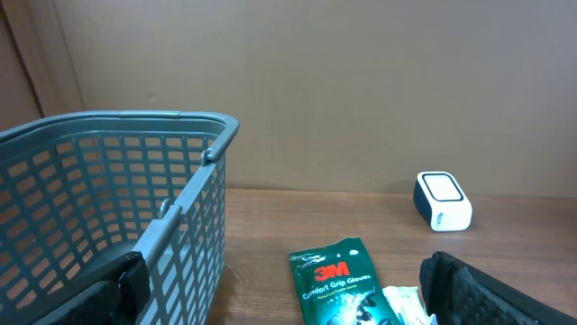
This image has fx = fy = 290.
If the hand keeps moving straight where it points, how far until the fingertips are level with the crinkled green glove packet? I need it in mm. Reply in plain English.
Still 243 mm.

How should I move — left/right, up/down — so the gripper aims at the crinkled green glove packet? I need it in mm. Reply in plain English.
You'd go 77 mm to the right and 303 mm down.

